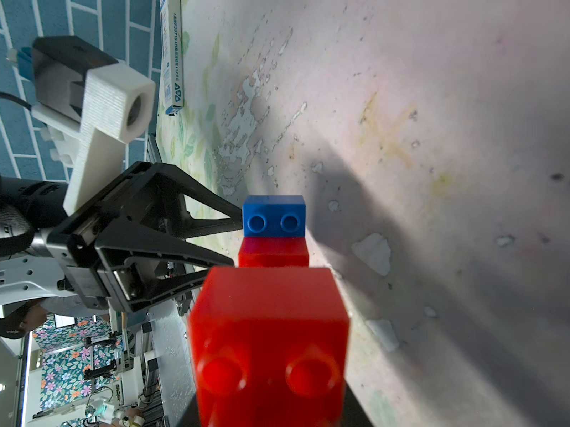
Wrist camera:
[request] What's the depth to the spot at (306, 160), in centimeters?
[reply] I'd estimate 14.7 cm.
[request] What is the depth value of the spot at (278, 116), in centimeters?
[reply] Depth: 16.6 cm.
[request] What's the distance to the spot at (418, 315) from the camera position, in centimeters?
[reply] 10.2 cm.
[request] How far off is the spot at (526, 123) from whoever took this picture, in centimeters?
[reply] Somewhere near 7.8 cm.
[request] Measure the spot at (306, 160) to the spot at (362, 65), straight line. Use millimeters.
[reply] I get 52 mm.
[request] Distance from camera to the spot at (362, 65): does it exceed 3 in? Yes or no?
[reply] Yes.
